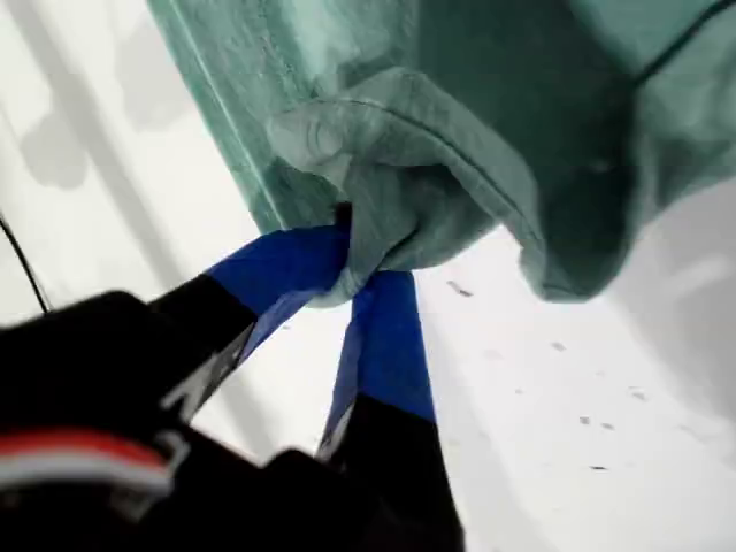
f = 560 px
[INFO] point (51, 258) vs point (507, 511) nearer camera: Point (507, 511)
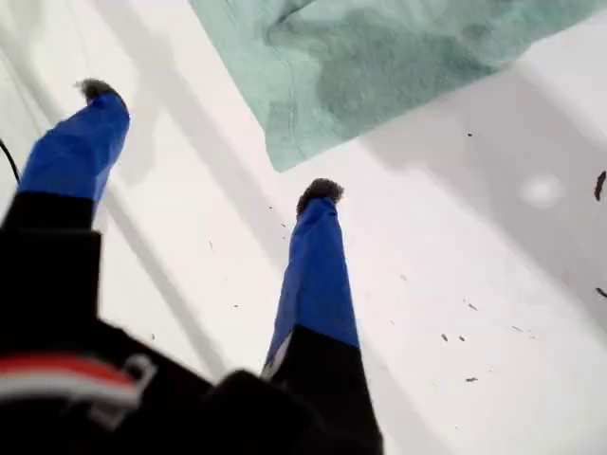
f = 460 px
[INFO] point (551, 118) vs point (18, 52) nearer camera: Point (551, 118)
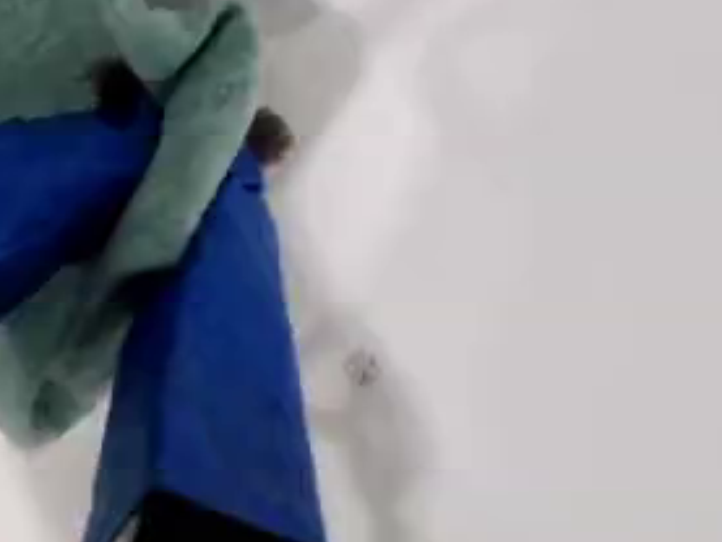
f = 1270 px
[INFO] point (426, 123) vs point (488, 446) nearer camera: Point (426, 123)
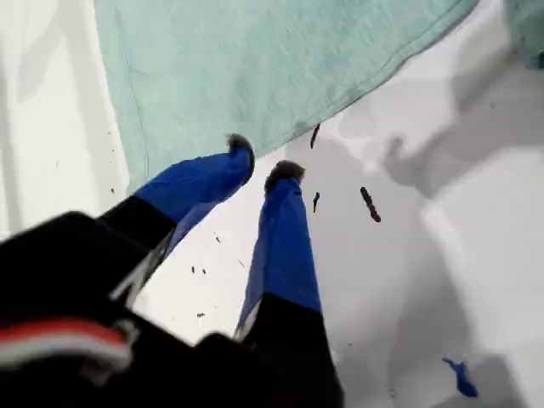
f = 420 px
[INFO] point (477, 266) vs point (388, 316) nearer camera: Point (477, 266)
